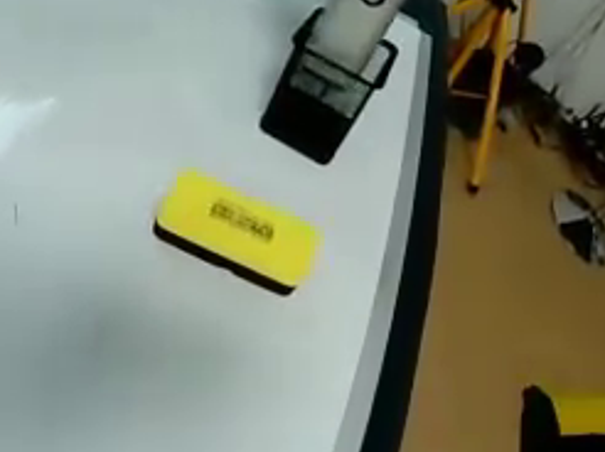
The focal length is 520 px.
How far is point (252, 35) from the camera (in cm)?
54.5
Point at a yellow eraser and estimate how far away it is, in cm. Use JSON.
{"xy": [207, 219], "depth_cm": 34.5}
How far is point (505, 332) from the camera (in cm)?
138.0
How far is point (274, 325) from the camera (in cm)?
33.6
